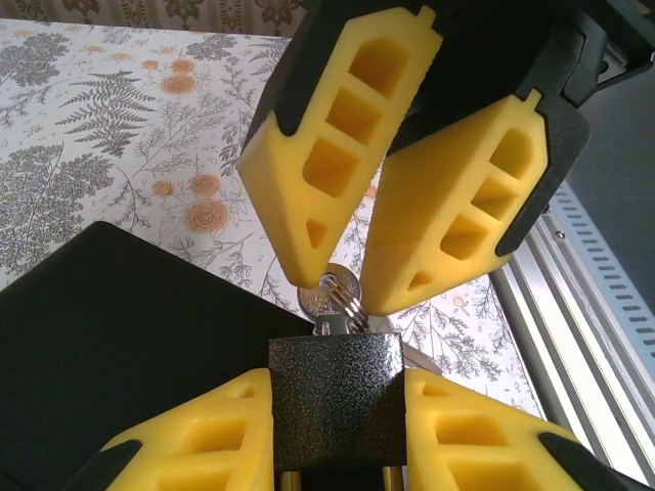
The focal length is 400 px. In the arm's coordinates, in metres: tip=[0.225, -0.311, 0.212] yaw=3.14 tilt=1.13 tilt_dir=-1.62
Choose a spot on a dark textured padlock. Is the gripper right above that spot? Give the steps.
Dark textured padlock: pixel (338, 400)
Where the gripper would land: (338, 391)
Offset right in the image ≈ -0.001 m
Offset up in the image ≈ -0.005 m
Image right, in the arm's axes = (cos(yaw), sin(yaw)) = (cos(3.14), sin(3.14)) = (-1.000, 0.002)
Image up, in the arm's axes = (-sin(yaw), cos(yaw)) = (-0.002, -1.000)
Move = offset right × image right + offset up × image up = -0.001 × (-1.000, 0.002) + (-0.005) × (-0.002, -1.000) = (0.001, 0.005) m
New position = tip + move = (0.225, -0.311) + (0.001, 0.005) = (0.226, -0.306) m
Length of the move = √(0.001² + 0.005²) = 0.005 m
Lined up (within 0.02 m)? 0.005 < 0.02, so yes
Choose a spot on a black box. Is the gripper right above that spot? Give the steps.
Black box: pixel (103, 327)
Where the gripper would land: (338, 391)
Offset right in the image ≈ -0.066 m
Offset up in the image ≈ 0.021 m
Image right, in the arm's axes = (cos(yaw), sin(yaw)) = (cos(3.14), sin(3.14)) = (-1.000, 0.002)
Image up, in the arm's axes = (-sin(yaw), cos(yaw)) = (-0.002, -1.000)
Move = offset right × image right + offset up × image up = -0.066 × (-1.000, 0.002) + 0.021 × (-0.002, -1.000) = (0.066, -0.021) m
New position = tip + move = (0.225, -0.311) + (0.066, -0.021) = (0.291, -0.332) m
Length of the move = √(0.066² + (-0.021)²) = 0.069 m
Lined up (within 0.02 m)? 0.069 ≥ 0.02, so no
